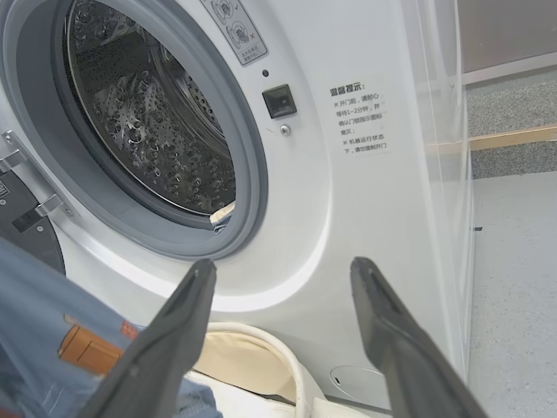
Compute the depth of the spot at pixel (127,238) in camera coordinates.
51.1 cm.

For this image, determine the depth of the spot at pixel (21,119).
42.0 cm.

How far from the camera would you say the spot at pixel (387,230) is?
27.3 cm.

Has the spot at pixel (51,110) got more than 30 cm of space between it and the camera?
Yes.

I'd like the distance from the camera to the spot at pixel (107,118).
53.6 cm.

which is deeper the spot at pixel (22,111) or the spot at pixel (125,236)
The spot at pixel (125,236).

